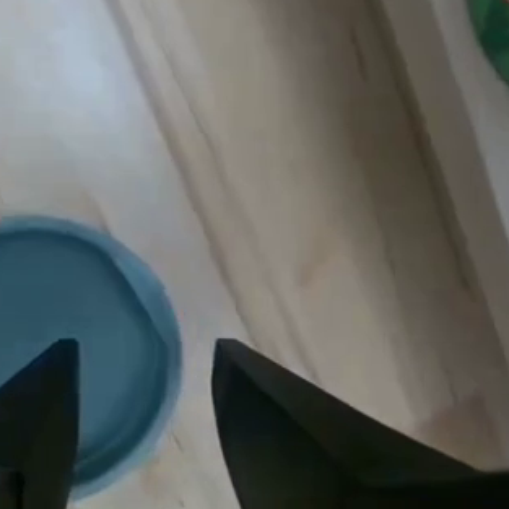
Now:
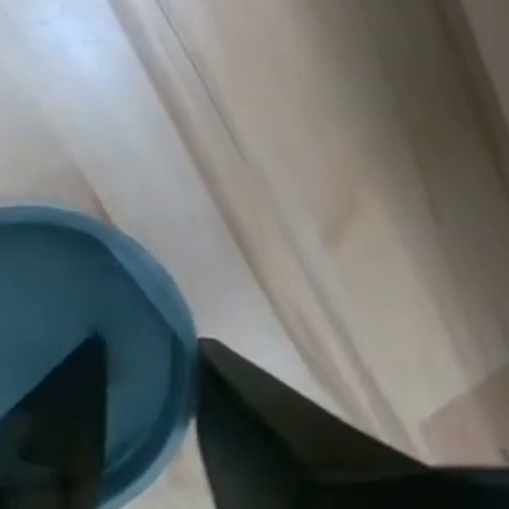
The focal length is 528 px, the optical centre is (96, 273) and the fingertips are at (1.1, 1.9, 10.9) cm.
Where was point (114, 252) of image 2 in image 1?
[117, 264]
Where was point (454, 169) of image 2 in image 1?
[408, 231]
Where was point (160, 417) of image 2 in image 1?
[142, 413]
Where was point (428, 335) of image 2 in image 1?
[382, 371]
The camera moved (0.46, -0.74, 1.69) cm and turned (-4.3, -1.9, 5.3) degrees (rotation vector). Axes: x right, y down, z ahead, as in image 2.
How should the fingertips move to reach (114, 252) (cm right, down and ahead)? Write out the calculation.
Same point in image 1: (117, 264)
Lens distortion: small
Corrected for the turn = (117, 264) rotated by (4.3, 1.9, -5.3) degrees = (132, 222)
Shift in y = 222 − 252 = -30 px
Pixels from centre = 222 − 273 = -51 px
Depth = (focal length × move down − pixels from centre × move ahead) ÷ shift = (528 × (-0.74) − (-51) × 1.69) ÷ (-30) = (-390.72 − (-86.19)) ÷ (-30) = -304.53 ÷ (-30) = 10.2 cm
Right of the camera = (x − centre x) × depth ÷ focal length = (114 − 96) × 10.2 ÷ 528 = 0.3 cm
Down from the camera = (y − centre y) × depth ÷ focal length = (252 − 273) × 10.2 ÷ 528 = -0.4 cm
From the fingertips = (right, down, depth) − fingertips = (0.3, -0.4, 10.2) − (1.1, 1.9, 10.9) = (-0.8, -2.3, -0.7) cm
Is that point where the fingertips would close? no
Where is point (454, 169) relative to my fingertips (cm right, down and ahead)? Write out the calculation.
Same point in image 1: (408, 231)
Lens distortion: small
Corrected for the turn = (408, 231) rotated by (4.3, 1.9, -5.3) degrees = (428, 159)
Shift in x = 428 − 454 = -26 px
Pixels from centre = 428 − 96 = 332 px
Depth = (focal length × move right − pixels from centre × move ahead) ÷ shift = (528 × 0.46 − 332 × 1.69) ÷ (-26) = (242.88 − 561.08) ÷ (-26) = -318.2 ÷ (-26) = 12.2 cm
Right of the camera = (x − centre x) × depth ÷ focal length = (454 − 96) × 12.2 ÷ 528 = 8.3 cm
Down from the camera = (y − centre y) × depth ÷ focal length = (169 − 273) × 12.2 ÷ 528 = -2.4 cm
From the fingertips = (right, down, depth) − fingertips = (8.3, -2.4, 12.2) − (1.1, 1.9, 10.9) = (7.2, -4.3, 1.3) cm
Is that point where the fingertips would close? no
